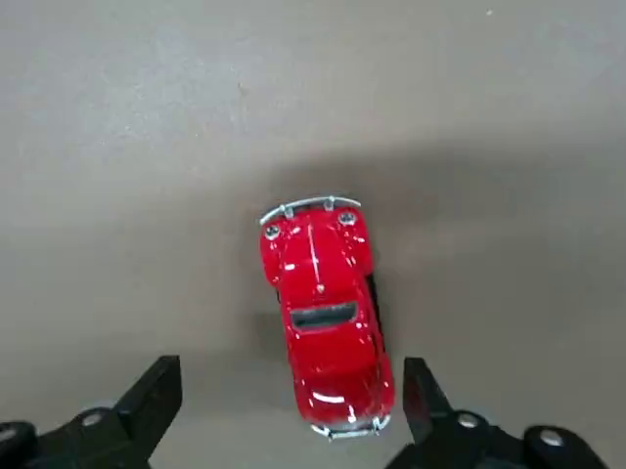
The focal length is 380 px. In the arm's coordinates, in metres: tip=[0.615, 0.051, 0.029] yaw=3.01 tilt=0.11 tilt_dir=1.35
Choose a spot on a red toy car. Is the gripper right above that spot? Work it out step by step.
Red toy car: pixel (324, 314)
Going straight down, the gripper lands at: (294, 362)
Offset right in the picture ≈ 0.012 m
Offset up in the picture ≈ 0.023 m
Picture right, in the arm's axes = (cos(yaw), sin(yaw)) = (cos(3.01), sin(3.01)) = (-0.991, 0.131)
Picture up, in the arm's axes = (-sin(yaw), cos(yaw)) = (-0.131, -0.991)
Move = offset right × picture right + offset up × picture up = 0.012 × (-0.991, 0.131) + 0.023 × (-0.131, -0.991) = (-0.015, -0.021) m
New position = tip + move = (0.615, 0.051) + (-0.015, -0.021) = (0.600, 0.030) m
Distance to move = √((-0.015)² + (-0.021)²) = 0.026 m
Lined up (within 0.02 m)? 0.026 ≥ 0.02, so no
